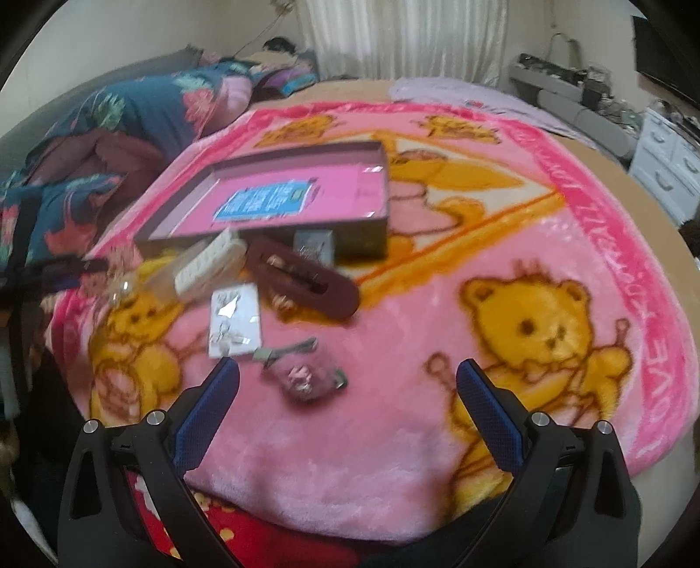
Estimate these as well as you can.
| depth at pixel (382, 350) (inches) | 7.0 |
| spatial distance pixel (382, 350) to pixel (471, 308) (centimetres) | 7.9 |
